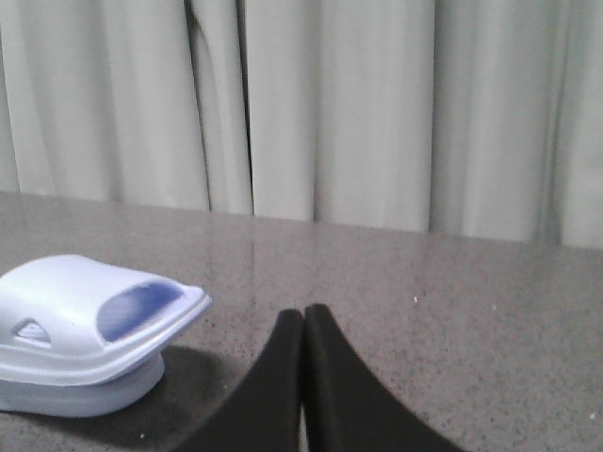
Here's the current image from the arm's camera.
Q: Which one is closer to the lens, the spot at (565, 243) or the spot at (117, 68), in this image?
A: The spot at (565, 243)
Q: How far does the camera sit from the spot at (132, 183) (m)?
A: Roughly 0.787 m
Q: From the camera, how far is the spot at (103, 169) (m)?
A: Roughly 0.781 m
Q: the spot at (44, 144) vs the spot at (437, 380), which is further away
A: The spot at (44, 144)
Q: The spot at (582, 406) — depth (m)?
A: Roughly 0.320 m
